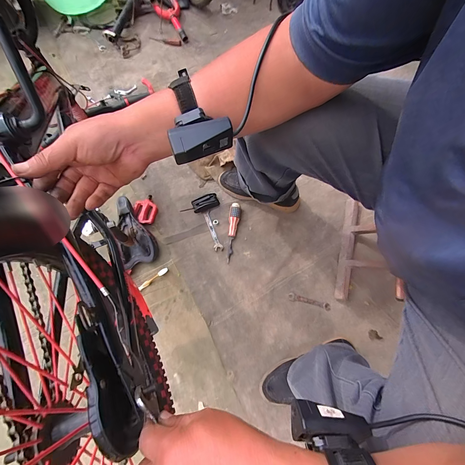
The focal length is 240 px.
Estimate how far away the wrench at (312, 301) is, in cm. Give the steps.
Edges: (288, 295), (330, 308)
True size parallel to the image plane ≈ 13.1 cm
Size in pixels = √((330 − 288)² + (308 − 295)²) = 44 px
Depth = focal length × true size / size in pixels = 240 × 13.1 / 44 = 71.5 cm
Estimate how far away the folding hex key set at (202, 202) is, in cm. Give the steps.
Edges: (180, 211), (217, 195)
True size parallel to the image plane ≈ 13.1 cm
Size in pixels = √((217 − 180)² + (211 − 195)²) = 40 px
Depth = focal length × true size / size in pixels = 240 × 13.1 / 40 = 78.6 cm
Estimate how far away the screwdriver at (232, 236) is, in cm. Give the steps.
Edges: (236, 202), (228, 263)
True size parallel to the image plane ≈ 19.2 cm
Size in pixels = √((236 − 228)² + (263 − 202)²) = 62 px
Depth = focal length × true size / size in pixels = 240 × 19.2 / 62 = 74.3 cm
